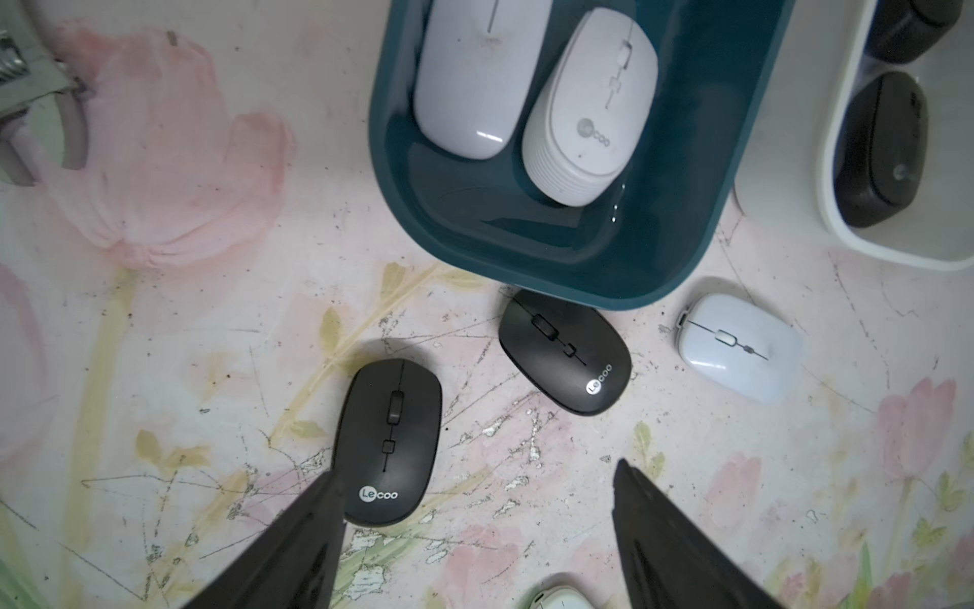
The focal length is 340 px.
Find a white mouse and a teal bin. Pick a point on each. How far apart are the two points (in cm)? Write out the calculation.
White mouse: at (738, 345), depth ≈ 23.4 cm
Teal bin: at (606, 255), depth ≈ 20.9 cm
Gap across the image ≈ 11.4 cm
Depth gap = 23.4 − 20.9 = 2.5 cm
Total distance = √(gap across the image² + depth gap²) = √(11.4² + 2.5²) = 11.7 cm
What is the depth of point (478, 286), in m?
0.213
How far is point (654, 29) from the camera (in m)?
0.207
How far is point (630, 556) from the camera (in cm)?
8.7
